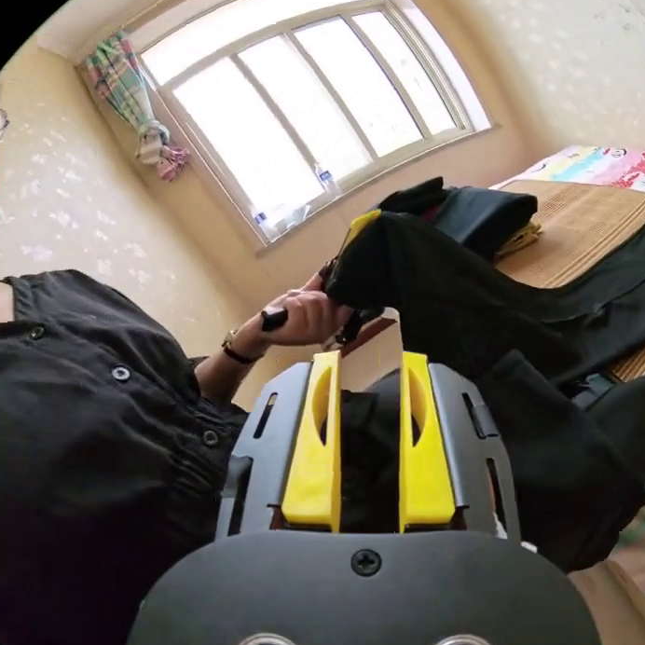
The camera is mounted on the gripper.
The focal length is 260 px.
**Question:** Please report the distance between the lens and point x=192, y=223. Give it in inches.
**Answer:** 55.0 in.

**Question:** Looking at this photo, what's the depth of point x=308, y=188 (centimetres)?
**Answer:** Approximately 154.0 cm.

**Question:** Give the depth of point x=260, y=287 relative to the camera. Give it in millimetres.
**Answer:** 1589 mm.

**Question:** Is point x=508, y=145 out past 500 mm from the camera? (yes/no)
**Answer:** Yes

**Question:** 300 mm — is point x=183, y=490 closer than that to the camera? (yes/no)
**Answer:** Yes

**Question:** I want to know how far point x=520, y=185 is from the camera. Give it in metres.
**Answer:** Somewhere near 0.886 m.

